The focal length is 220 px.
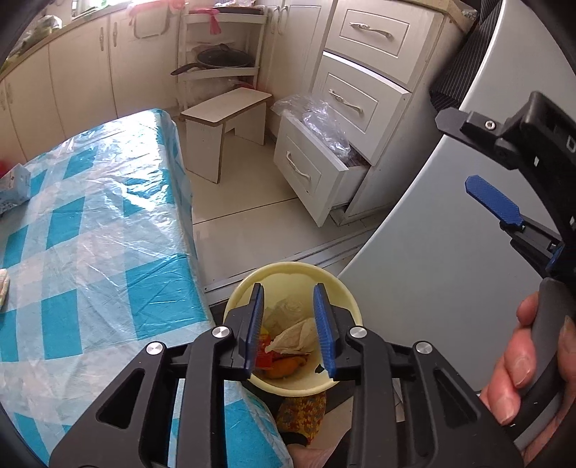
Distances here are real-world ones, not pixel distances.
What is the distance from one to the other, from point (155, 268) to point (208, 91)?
1026 mm

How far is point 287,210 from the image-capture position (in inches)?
30.87

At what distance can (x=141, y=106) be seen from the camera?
34.04 inches

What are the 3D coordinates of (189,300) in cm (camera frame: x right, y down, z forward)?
(-6.6, 4.5, 13.7)

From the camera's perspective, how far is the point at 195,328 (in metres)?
0.126

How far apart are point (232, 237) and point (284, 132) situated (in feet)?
1.236

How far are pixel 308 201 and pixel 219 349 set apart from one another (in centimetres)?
61.8

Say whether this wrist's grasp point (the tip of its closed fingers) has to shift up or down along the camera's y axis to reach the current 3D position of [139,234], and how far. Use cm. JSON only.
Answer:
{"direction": "up", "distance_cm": 3.5}

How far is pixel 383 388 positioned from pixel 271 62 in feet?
3.458

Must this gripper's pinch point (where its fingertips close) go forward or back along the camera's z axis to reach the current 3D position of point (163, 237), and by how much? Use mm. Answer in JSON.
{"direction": "forward", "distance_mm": 31}

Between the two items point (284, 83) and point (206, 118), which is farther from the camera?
point (284, 83)

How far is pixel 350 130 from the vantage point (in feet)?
1.759

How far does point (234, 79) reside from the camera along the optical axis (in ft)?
2.750

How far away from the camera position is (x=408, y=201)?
0.305 meters

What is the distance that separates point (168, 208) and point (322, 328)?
0.546 ft

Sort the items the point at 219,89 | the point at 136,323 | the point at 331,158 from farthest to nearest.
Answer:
1. the point at 219,89
2. the point at 331,158
3. the point at 136,323

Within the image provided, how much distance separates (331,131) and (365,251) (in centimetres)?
33.8

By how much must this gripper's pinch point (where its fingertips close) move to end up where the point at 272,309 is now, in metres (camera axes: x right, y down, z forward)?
(-0.027, 0.112, 0.285)

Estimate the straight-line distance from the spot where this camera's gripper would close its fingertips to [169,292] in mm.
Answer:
82

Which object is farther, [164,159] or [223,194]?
[223,194]

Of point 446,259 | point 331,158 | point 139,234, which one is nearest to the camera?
point 139,234

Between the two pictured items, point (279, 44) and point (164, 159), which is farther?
point (279, 44)

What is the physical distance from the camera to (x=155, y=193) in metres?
0.186

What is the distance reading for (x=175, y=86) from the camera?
34.48 inches

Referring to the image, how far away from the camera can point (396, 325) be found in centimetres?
41.2

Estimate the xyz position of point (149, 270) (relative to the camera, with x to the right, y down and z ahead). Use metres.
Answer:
(-0.103, 0.027, 0.143)

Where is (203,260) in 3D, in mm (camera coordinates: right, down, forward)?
(-242, 77, 614)
